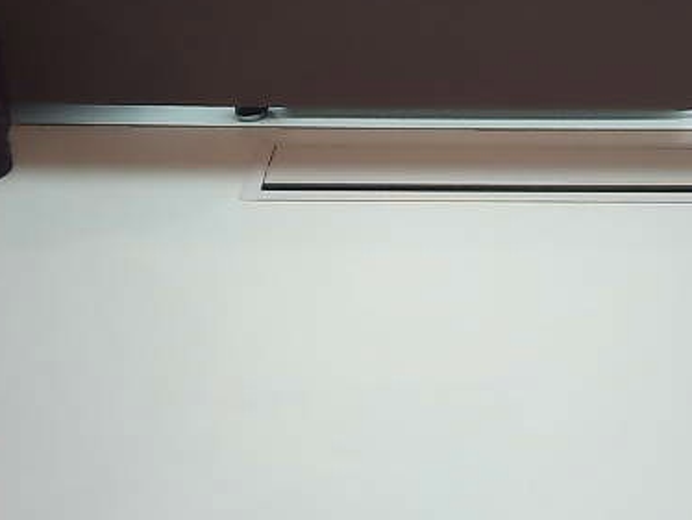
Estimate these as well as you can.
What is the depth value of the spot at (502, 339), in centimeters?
43.6 centimeters.
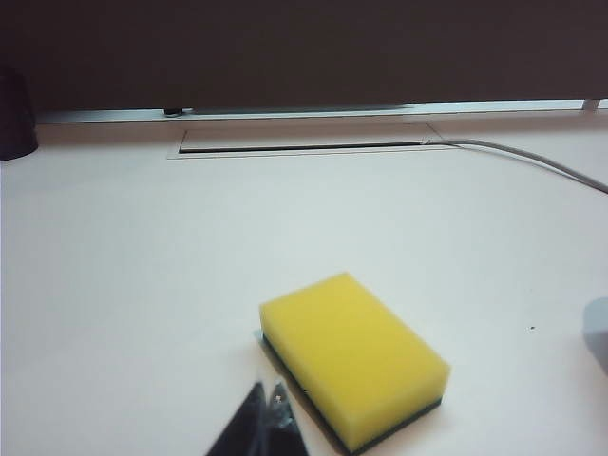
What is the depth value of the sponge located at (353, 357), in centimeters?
24.9 centimeters.
